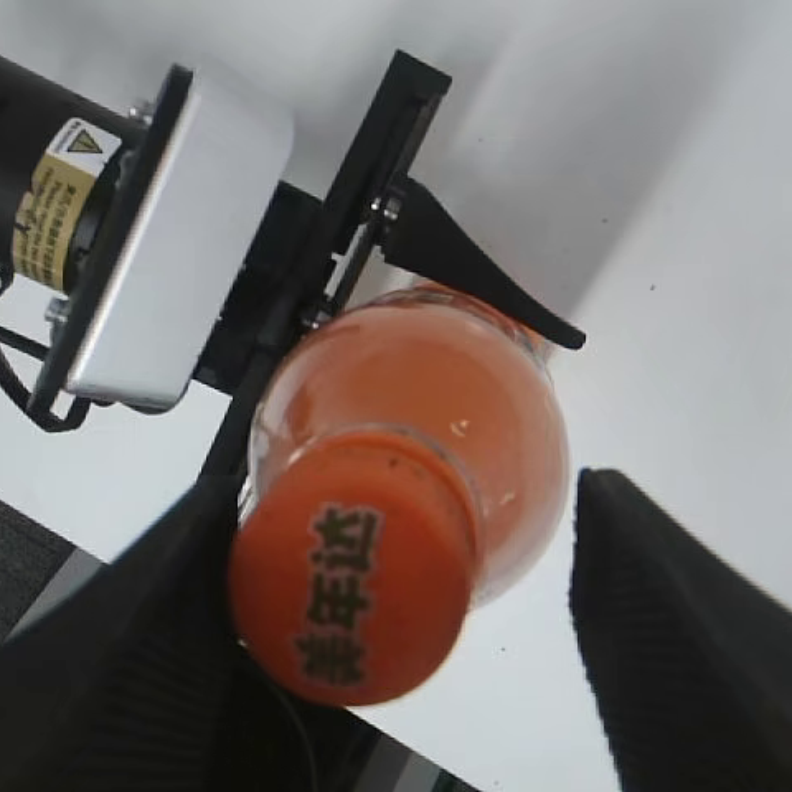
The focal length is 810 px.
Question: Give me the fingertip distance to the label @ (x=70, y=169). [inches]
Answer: About 6.3 in.

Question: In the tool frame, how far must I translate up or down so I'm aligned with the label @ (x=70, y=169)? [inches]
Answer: 1.2 in up.

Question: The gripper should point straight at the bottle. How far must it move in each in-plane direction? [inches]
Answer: 0.0 in left, 0.8 in up.

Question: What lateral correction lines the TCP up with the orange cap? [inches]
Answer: 0.3 in left.

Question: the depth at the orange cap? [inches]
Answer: About 3.8 in.

